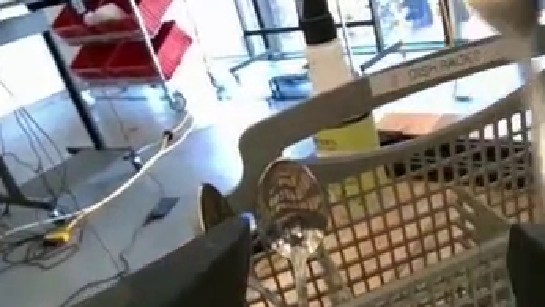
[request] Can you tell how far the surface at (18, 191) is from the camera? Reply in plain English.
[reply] Depth: 2.54 m.
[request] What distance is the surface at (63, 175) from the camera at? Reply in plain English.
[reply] Roughly 2.79 m from the viewpoint.
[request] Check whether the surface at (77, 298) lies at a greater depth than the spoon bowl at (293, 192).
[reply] yep
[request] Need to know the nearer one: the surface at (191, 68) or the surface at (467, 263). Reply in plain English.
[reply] The surface at (467, 263) is nearer the lens.
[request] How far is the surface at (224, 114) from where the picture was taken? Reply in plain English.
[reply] 3.35 m, roughly.
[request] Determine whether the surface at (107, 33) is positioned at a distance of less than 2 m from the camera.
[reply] nope
